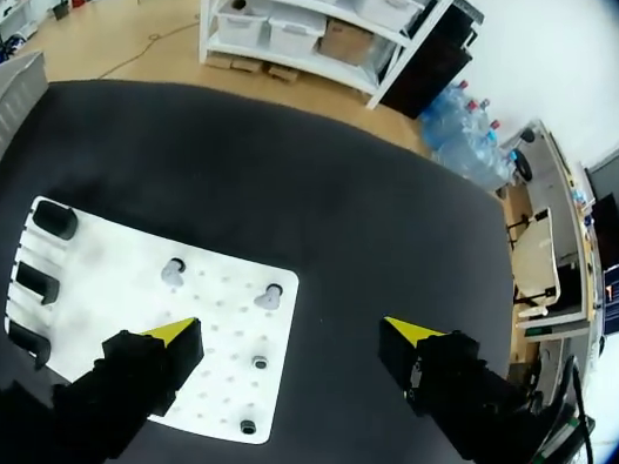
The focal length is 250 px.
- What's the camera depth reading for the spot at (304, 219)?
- About 23.0 centimeters.
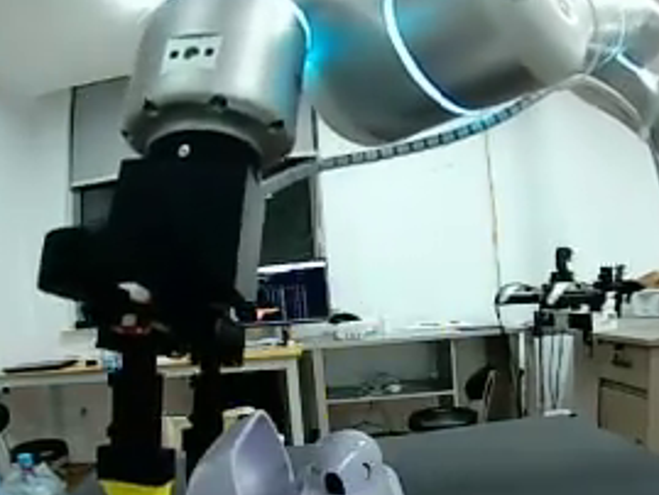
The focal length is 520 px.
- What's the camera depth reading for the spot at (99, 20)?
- About 228.6 centimeters.
